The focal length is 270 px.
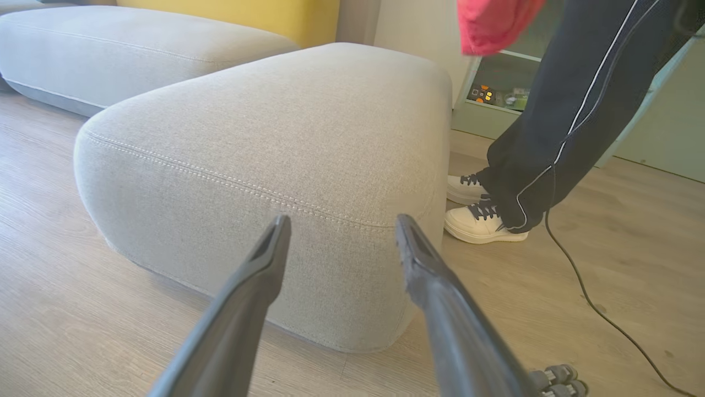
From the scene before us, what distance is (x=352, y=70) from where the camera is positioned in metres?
0.652

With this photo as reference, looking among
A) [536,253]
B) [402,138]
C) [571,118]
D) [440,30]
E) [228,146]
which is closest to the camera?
[228,146]

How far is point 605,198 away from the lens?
1084 millimetres

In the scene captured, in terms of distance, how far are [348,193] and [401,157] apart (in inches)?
4.19

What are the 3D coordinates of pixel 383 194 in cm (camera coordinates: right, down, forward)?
(3.9, 0.6, 32.2)

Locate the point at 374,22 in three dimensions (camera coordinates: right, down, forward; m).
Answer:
(0.122, -0.833, 1.329)

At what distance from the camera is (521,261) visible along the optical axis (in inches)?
29.84

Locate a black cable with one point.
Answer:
(591, 304)

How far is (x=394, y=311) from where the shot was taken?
1.128ft

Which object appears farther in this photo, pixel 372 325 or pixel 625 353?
pixel 625 353

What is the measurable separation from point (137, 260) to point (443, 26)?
1576mm

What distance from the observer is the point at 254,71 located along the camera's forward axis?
1.801 feet

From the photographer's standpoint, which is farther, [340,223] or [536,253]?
[536,253]

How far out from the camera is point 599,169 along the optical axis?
4.260 feet

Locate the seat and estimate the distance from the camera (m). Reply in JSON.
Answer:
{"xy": [275, 127], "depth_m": 0.382}

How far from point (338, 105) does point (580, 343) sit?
0.735 metres

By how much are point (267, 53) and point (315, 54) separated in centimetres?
21.6

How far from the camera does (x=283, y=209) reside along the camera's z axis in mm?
310

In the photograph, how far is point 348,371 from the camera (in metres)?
0.477
